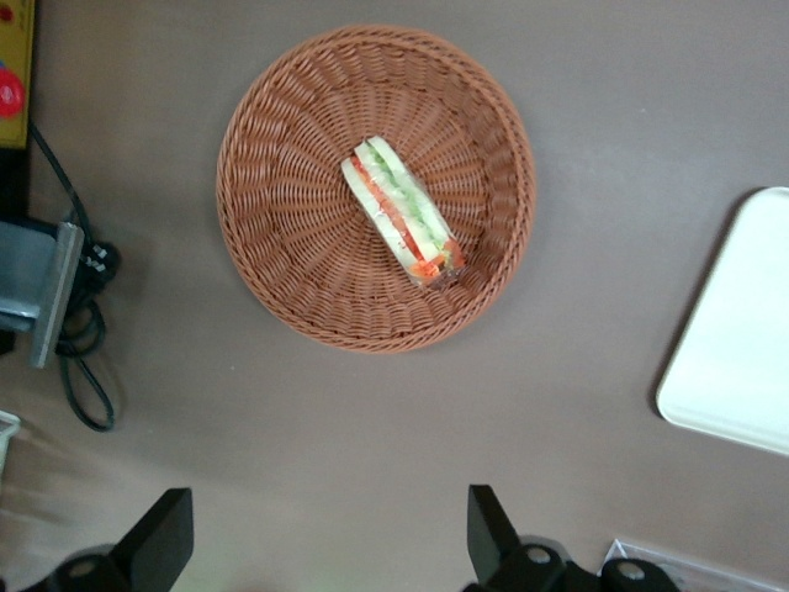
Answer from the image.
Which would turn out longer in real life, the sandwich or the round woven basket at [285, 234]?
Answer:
round woven basket
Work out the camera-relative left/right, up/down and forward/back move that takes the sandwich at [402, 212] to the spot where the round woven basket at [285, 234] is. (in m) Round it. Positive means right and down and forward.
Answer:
(-0.12, 0.00, 0.10)
